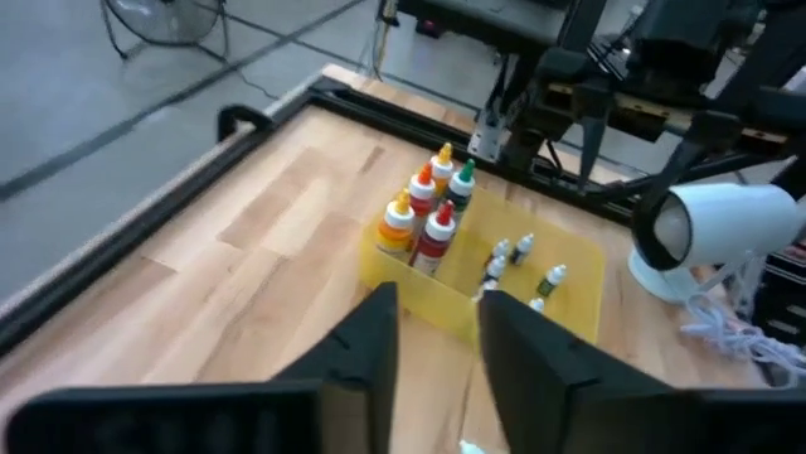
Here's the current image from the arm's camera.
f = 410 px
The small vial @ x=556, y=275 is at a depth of 49.0 cm.
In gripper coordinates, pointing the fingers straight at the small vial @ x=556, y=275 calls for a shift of 16.8 cm right and 16.2 cm down.
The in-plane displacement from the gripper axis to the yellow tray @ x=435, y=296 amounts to 1.7 cm right and 14.5 cm down.
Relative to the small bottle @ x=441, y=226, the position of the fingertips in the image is lower.
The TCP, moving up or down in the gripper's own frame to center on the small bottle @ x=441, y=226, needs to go 7.9 cm down.
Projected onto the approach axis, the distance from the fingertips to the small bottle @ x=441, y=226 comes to 28.7 cm.
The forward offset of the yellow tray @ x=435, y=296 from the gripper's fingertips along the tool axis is 26.4 cm.
